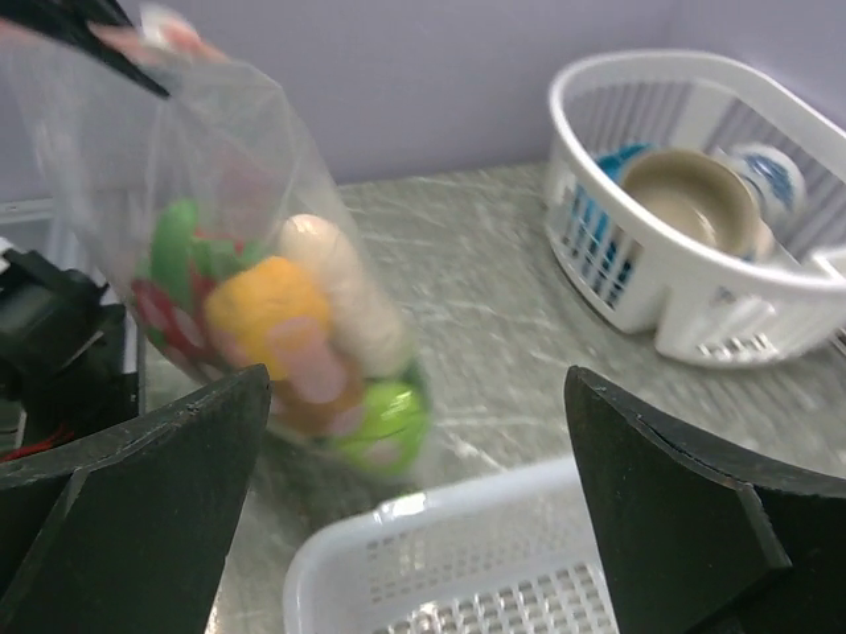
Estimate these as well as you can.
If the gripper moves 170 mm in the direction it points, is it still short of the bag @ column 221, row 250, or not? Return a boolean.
false

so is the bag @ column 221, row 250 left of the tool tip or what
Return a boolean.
true

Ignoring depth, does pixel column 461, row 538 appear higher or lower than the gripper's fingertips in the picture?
lower

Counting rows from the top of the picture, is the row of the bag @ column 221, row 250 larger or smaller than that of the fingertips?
smaller

